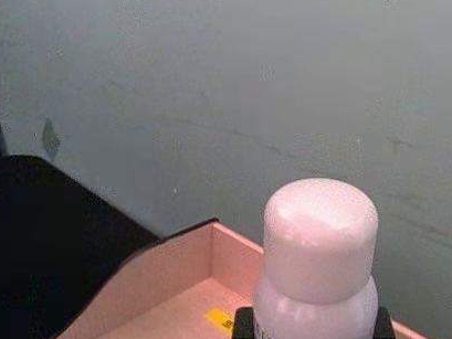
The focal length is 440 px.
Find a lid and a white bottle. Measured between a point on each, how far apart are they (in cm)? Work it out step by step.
Lid: pixel (319, 220), depth ≈ 11.9 cm
White bottle: pixel (314, 294), depth ≈ 12.5 cm
Offset in the image plane ≈ 2.2 cm
Depth offset = 12.5 - 11.9 = 0.6 cm
Total distance = √(offset in the image plane² + depth offset²) = √(2.2² + 0.6²) = 2.3 cm
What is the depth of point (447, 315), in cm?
34.3
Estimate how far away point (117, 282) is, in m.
0.301
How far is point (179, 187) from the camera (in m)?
0.532
